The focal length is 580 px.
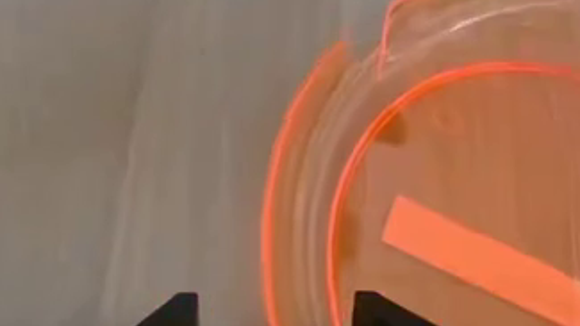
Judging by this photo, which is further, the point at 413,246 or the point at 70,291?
the point at 413,246

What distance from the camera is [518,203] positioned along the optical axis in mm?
147

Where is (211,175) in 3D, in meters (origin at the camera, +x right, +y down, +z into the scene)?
(-0.019, 0.003, 0.134)

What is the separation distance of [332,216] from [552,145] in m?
0.064

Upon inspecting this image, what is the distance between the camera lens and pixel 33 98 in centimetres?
13.2

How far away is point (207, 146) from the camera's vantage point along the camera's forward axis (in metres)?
0.137

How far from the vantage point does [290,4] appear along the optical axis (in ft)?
0.529

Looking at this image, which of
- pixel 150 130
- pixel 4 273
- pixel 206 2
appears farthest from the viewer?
pixel 206 2

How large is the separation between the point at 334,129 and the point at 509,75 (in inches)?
2.10

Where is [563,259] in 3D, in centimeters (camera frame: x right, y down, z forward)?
(6.4, 2.3, 14.3)

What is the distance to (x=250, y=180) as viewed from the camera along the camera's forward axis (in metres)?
0.135

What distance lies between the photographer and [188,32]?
150 millimetres

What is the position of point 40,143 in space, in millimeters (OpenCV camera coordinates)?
(-58, -5, 127)

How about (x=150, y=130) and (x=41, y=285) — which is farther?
(x=150, y=130)

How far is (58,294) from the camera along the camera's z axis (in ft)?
0.373

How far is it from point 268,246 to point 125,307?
0.034m

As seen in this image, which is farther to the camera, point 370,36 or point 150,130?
point 370,36

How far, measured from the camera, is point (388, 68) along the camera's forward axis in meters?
0.157

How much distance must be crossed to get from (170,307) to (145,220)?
0.036 meters

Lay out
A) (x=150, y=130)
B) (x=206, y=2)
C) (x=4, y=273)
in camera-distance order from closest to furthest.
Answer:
1. (x=4, y=273)
2. (x=150, y=130)
3. (x=206, y=2)

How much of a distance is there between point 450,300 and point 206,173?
62 millimetres

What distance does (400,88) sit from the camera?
0.155 metres

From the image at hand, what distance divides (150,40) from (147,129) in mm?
26
